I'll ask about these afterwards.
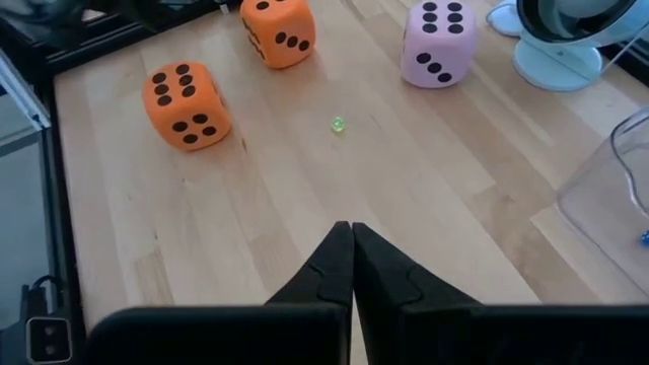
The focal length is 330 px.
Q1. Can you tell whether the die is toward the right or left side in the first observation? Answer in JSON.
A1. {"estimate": "left"}

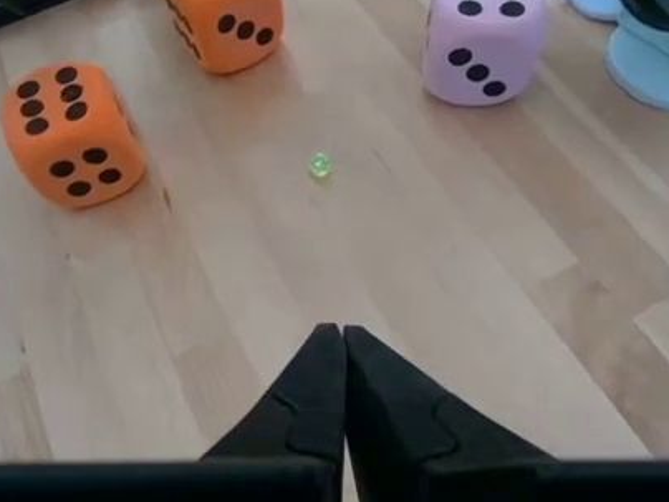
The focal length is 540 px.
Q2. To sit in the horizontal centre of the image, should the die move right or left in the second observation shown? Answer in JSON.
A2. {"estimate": "right"}

